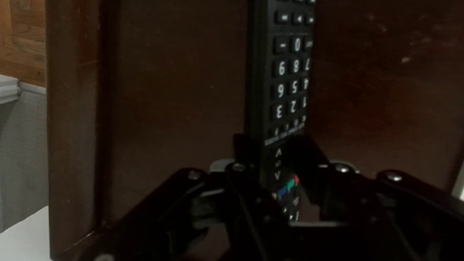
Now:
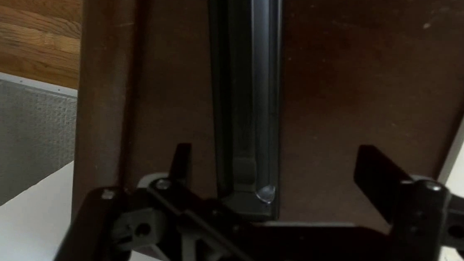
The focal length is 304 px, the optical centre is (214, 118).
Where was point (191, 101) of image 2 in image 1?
[158, 138]
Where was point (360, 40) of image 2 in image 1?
[328, 77]
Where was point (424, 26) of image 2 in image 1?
[403, 60]
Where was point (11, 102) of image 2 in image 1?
hidden
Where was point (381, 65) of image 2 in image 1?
[355, 105]
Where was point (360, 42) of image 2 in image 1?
[328, 79]
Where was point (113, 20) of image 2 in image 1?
[74, 60]
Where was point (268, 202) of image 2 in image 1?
hidden
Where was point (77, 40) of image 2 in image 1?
hidden
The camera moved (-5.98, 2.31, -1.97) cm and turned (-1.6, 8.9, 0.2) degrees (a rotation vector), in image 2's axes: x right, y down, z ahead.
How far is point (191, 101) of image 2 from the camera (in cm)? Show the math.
In image 1: (158, 138)
Lens distortion: small
Corrected for the turn = (158, 138) rotated by (1.6, -8.9, -0.2) degrees = (107, 130)
Parallax in x = 107 - 191 = -84 px
Pixels from centre = 107 - 214 = -107 px
Depth = (focal length * move right - pixels from centre * move ahead) / parallax = (304 * (-5.98) - (-107) * (-1.97)) / (-84) = (-1817.92 - 210.79) / (-84) = -2028.71 / (-84) = 24.2 cm
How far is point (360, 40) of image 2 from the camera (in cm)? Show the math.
In image 1: (328, 77)
Lens distortion: small
Corrected for the turn = (328, 77) rotated by (1.6, -8.9, -0.2) degrees = (277, 70)
Parallax in x = 277 - 360 = -83 px
Pixels from centre = 277 - 214 = 63 px
Depth = (focal length * move right - pixels from centre * move ahead) / parallax = (304 * (-5.98) - 63 * (-1.97)) / (-83) = (-1817.92 - (-124.11)) / (-83) = -1693.81 / (-83) = 20.4 cm
